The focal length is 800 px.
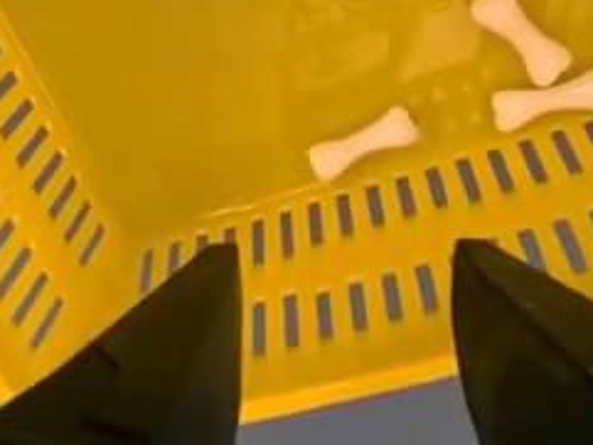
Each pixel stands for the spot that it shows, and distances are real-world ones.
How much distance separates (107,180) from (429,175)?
0.074 meters

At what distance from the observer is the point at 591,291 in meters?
0.146

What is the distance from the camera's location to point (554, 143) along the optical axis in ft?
0.572

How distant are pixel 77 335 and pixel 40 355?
12mm

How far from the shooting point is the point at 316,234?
0.179 m

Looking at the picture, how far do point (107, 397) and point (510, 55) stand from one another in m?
0.130

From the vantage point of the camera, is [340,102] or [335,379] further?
[340,102]

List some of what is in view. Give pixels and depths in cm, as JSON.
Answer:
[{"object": "yellow tray", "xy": [102, 40], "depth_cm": 16.8}]

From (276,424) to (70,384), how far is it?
171 millimetres

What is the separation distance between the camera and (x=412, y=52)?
0.169 metres

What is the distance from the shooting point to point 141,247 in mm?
194

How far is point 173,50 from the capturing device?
0.554 feet

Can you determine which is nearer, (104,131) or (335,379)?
(335,379)

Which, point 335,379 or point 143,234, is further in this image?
point 143,234

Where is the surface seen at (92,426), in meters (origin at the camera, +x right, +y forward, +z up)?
(-0.015, 0.062, -0.015)

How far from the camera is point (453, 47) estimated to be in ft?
0.553

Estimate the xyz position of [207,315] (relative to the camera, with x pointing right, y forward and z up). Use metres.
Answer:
(-0.009, 0.082, -0.009)

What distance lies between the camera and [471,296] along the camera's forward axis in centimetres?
9.9
